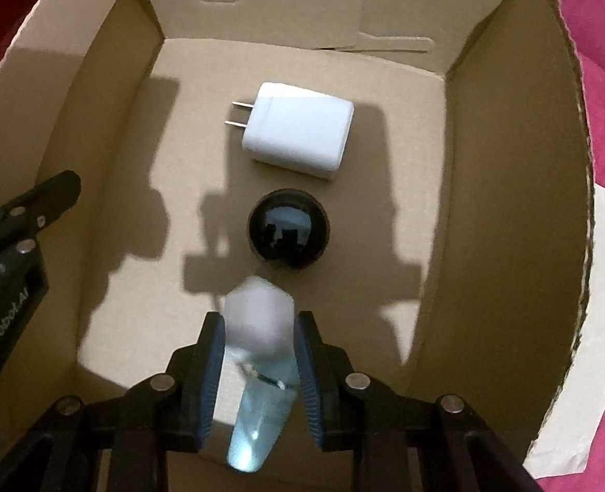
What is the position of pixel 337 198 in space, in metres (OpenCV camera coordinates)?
(0.020, -0.026, 0.176)

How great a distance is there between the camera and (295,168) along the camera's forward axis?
163 mm

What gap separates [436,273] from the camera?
0.173 metres

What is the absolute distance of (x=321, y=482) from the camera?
16.4 cm

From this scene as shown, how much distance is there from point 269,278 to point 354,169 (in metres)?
0.078

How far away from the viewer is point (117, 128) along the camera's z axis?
6.57 inches

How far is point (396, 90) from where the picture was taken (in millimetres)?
181

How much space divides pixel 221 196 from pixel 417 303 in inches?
5.00

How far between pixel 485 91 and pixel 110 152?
220 mm

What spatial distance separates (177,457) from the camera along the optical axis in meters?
0.160

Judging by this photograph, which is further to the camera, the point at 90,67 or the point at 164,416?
the point at 90,67

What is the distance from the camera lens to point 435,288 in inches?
6.80

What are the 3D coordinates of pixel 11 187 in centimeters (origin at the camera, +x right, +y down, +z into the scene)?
(-12.2, -2.5, 9.1)

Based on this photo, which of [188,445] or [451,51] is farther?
[451,51]

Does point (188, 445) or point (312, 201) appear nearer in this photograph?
point (188, 445)

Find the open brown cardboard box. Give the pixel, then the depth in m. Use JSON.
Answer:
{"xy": [519, 170], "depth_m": 0.106}

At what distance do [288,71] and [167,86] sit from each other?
3.25 inches

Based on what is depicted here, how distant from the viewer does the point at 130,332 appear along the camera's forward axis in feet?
0.560
